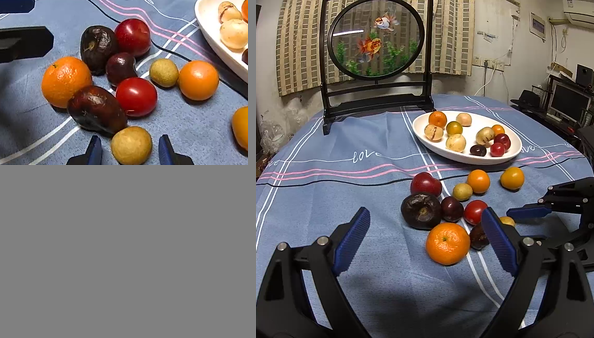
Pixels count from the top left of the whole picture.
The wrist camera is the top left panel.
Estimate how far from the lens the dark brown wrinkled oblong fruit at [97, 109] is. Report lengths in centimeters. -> 11.7 centimeters
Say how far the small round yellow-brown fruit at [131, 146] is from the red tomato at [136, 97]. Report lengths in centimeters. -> 3.8 centimeters
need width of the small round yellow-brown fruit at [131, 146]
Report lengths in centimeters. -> 2.8 centimeters
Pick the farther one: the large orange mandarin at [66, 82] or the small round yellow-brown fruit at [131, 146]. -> The large orange mandarin
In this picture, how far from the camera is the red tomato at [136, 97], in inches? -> 5.4 inches
